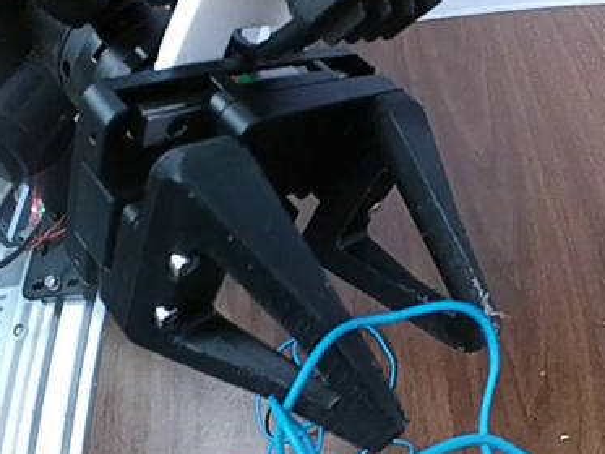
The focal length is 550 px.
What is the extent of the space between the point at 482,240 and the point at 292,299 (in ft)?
0.813

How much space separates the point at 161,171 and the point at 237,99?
3.0 centimetres

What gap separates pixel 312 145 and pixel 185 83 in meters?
0.043

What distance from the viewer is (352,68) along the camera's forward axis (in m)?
0.178

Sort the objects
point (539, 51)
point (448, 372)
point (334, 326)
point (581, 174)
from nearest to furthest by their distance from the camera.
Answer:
point (334, 326) → point (448, 372) → point (581, 174) → point (539, 51)

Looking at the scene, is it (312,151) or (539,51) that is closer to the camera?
(312,151)

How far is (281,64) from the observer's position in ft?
0.501

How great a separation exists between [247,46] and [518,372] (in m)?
0.233

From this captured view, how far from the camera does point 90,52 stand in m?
0.164

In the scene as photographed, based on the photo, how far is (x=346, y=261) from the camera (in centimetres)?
18.7

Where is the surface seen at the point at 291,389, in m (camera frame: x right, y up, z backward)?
(-0.003, -0.039, -0.129)

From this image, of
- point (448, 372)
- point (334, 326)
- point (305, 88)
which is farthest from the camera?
point (448, 372)

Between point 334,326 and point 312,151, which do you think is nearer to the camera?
point 334,326

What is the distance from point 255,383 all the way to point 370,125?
8.3cm

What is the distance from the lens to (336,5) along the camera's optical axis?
110mm

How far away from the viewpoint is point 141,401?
32.8 centimetres

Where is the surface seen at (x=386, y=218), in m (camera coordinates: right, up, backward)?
(0.055, 0.006, -0.358)

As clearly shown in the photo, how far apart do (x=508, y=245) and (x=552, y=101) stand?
0.136 meters

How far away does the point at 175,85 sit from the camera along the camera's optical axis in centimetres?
12.9

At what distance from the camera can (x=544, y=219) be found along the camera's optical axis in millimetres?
330

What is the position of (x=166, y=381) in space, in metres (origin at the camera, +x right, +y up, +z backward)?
(-0.086, -0.098, -0.332)

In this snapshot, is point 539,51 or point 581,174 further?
point 539,51

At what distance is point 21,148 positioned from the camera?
0.319 m
